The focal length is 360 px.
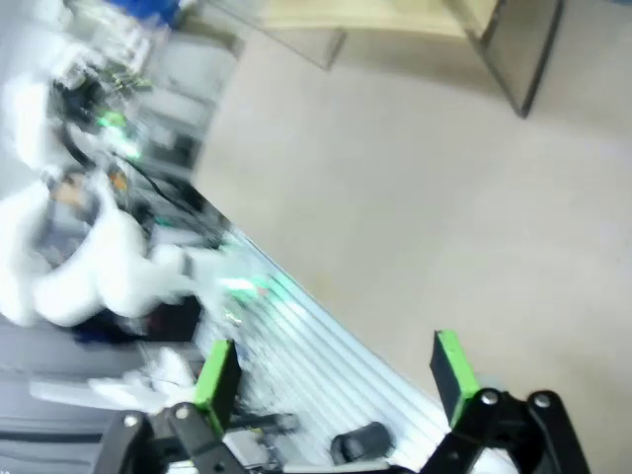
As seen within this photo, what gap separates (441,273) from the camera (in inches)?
17.06

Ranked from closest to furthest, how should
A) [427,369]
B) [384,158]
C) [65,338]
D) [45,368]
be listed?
[427,369] → [384,158] → [45,368] → [65,338]

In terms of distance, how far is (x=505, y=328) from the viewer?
363 millimetres

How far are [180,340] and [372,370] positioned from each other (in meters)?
1.932

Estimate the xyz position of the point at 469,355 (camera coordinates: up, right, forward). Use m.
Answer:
(-0.136, 0.187, 0.390)

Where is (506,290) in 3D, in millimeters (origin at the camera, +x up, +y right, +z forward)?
(-54, 220, 369)

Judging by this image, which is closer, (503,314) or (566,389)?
(566,389)

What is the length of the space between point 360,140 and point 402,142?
0.082 metres

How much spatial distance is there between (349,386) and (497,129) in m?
0.550

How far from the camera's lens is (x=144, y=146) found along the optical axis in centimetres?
194.3

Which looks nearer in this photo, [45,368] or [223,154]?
[223,154]

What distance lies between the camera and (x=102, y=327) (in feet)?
7.874

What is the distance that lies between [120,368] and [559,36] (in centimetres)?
412.9

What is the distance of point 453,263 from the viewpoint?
0.423 meters

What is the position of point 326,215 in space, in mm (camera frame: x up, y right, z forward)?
(48, 17, 595)

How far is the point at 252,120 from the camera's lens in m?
0.804

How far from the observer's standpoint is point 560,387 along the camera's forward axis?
302mm

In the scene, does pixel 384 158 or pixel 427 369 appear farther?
pixel 384 158

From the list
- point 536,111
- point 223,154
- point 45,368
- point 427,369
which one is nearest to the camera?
point 536,111

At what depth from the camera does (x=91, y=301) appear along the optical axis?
2.173 feet

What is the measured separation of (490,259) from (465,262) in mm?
33

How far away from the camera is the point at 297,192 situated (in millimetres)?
655

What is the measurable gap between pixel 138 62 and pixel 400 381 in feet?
7.230
